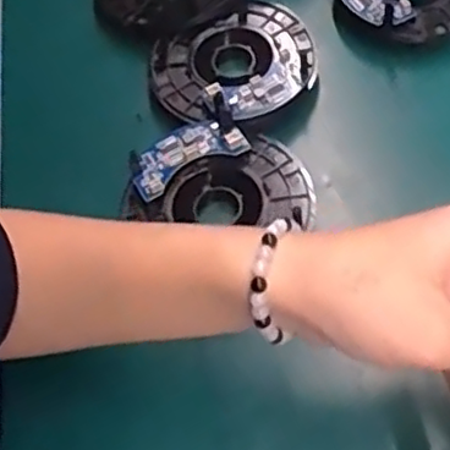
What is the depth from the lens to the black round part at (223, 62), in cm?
47.1
